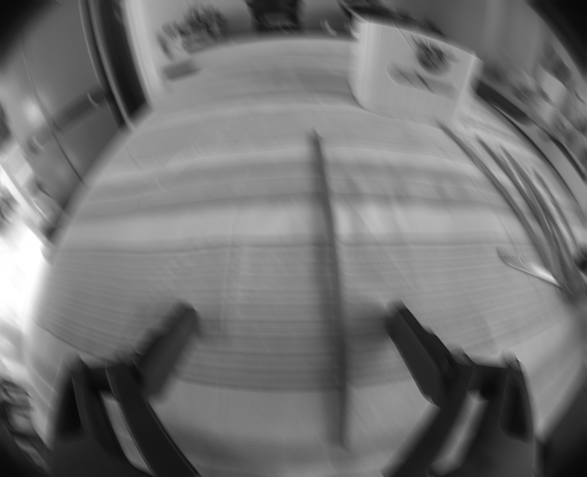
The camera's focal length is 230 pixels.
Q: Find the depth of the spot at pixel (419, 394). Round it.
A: Approximately 8 cm.
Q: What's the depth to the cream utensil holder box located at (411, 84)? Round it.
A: Estimated at 20 cm.
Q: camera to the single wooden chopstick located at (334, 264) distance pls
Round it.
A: About 12 cm.
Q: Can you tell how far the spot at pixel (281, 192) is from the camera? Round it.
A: It's roughly 16 cm from the lens.
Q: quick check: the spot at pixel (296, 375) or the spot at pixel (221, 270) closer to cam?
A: The spot at pixel (296, 375) is in front.
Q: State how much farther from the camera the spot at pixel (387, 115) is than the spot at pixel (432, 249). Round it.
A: About 10 cm further away.
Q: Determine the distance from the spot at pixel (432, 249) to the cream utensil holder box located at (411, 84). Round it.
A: Just about 21 cm.
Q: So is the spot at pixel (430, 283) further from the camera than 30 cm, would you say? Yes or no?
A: No
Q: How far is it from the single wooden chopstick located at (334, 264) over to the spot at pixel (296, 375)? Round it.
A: They're about 6 cm apart.
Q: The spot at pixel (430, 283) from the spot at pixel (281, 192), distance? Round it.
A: Just about 11 cm.
